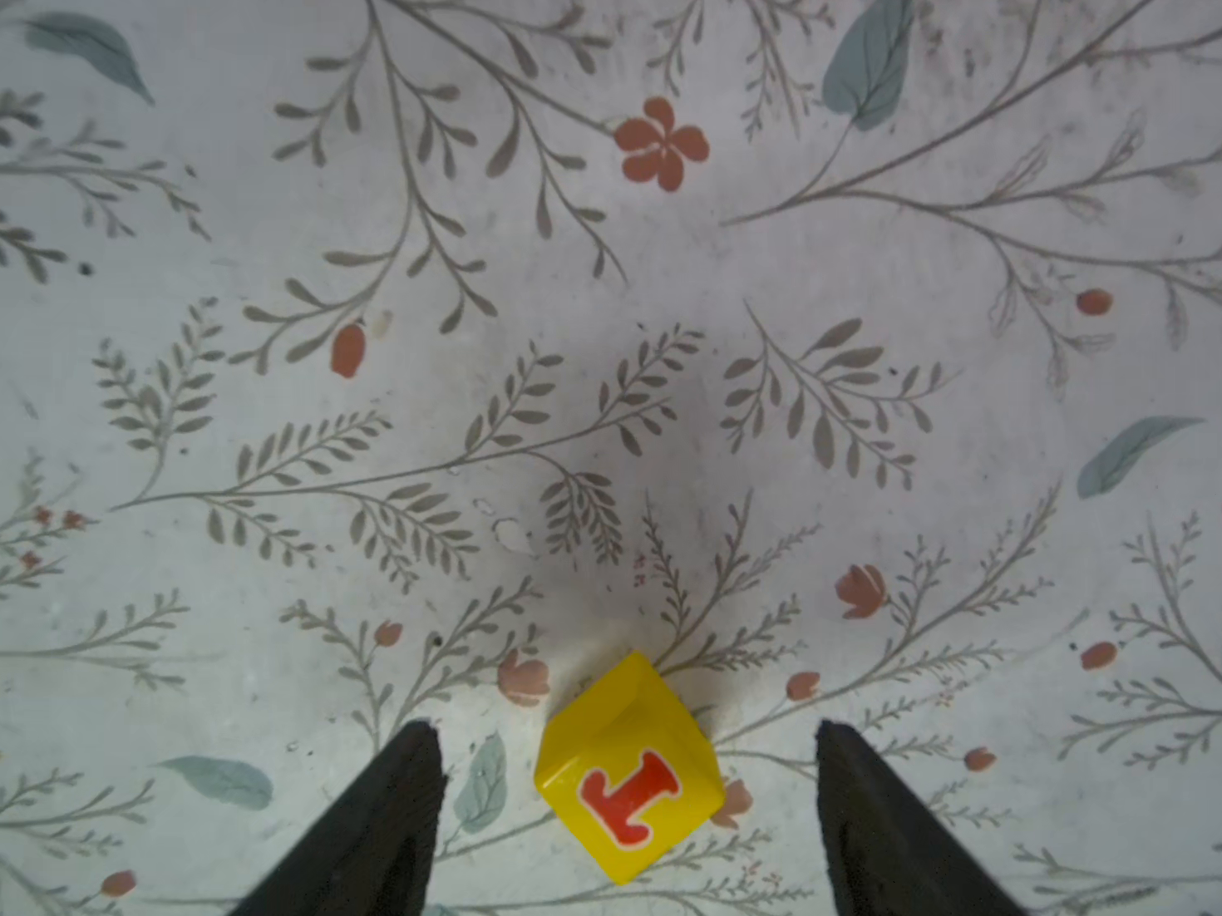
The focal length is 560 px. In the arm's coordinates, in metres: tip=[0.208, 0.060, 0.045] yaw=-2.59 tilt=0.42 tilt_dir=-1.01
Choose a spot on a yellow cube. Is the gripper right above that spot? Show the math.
Yellow cube: at (628, 765)
Spot straight below the gripper: (633, 699)
Error right in the picture ~ -0.001 m
Error up in the picture ~ -0.011 m
Picture right, in the arm's axes = (cos(yaw), sin(yaw)) = (cos(-2.59), sin(-2.59)) = (-0.852, -0.524)
Picture up, in the arm's axes = (-sin(yaw), cos(yaw)) = (0.524, -0.852)
Move = error right * picture right + error up * picture up = -0.001 * (-0.852, -0.524) + (-0.011) * (0.524, -0.852) = (-0.005, 0.010) m
New position = tip + move = (0.208, 0.060) + (-0.005, 0.010) = (0.203, 0.070) m
Distance to move = sqrt((-0.005)**2 + 0.010**2) = 0.011 m
Lined up (within 0.02 m)? 0.011 < 0.02, so yes
